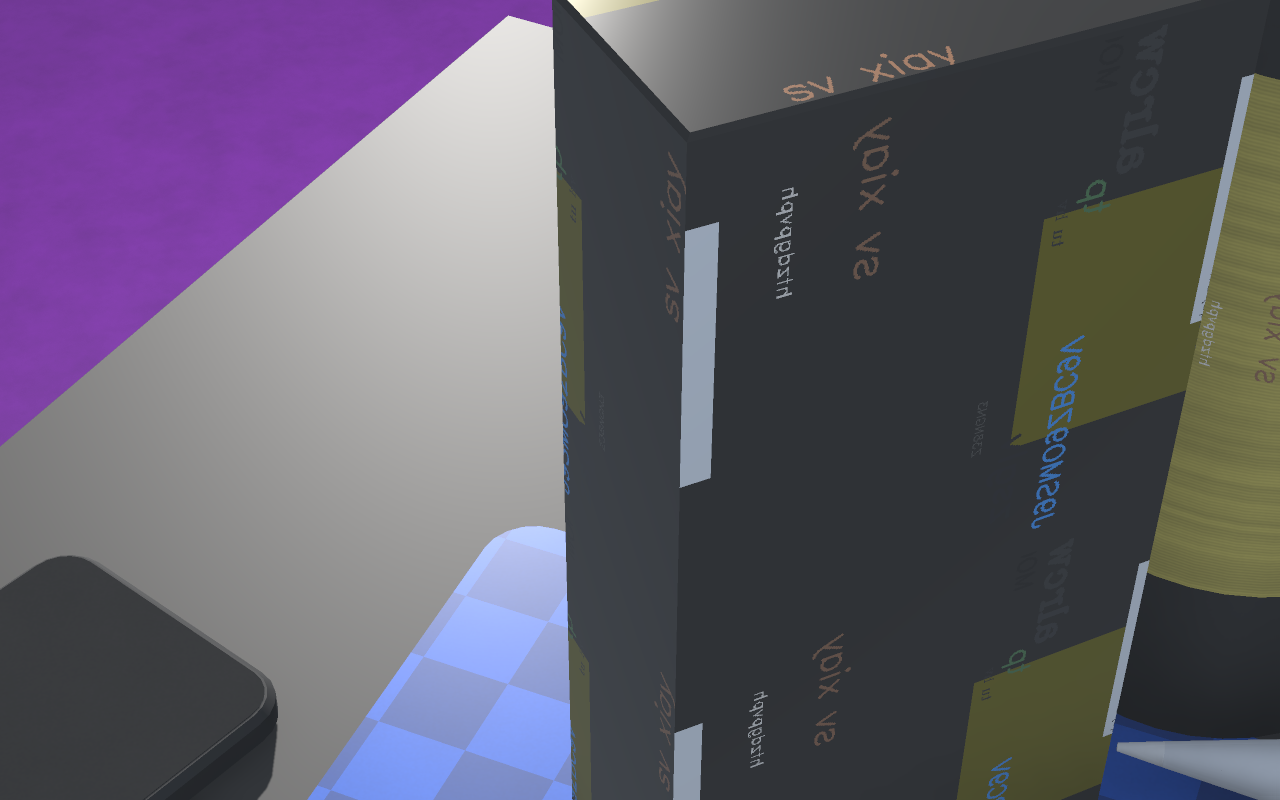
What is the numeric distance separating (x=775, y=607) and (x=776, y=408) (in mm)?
39

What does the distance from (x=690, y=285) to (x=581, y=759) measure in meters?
0.132

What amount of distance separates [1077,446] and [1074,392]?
0.039 ft

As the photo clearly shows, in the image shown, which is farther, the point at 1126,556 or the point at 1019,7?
the point at 1126,556

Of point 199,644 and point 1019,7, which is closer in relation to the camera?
point 1019,7

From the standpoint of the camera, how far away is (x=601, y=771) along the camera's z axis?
1.199ft

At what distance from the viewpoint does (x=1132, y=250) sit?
30.4 cm

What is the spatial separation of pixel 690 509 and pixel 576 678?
7.8 centimetres

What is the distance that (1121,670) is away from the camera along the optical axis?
36.9cm

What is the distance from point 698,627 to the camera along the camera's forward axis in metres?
0.311

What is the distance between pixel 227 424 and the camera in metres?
0.503

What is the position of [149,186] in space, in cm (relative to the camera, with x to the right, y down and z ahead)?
(-49.9, -21.7, 216.2)

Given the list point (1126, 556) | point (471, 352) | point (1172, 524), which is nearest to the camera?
point (1126, 556)

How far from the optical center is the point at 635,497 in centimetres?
30.9

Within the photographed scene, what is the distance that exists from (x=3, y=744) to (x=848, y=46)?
0.776 feet

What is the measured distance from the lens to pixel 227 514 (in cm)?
47.9

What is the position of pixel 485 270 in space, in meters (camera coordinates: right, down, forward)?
(-0.040, -0.034, 0.551)

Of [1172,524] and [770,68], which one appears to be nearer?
[770,68]

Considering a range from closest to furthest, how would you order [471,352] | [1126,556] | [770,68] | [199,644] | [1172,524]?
[770,68] < [1126,556] < [1172,524] < [199,644] < [471,352]

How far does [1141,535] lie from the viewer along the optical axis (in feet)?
1.140

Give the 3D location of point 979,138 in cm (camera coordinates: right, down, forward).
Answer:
(4.4, -3.4, 27.7)

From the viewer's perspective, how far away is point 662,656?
318 millimetres

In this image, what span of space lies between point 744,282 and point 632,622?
0.242 feet
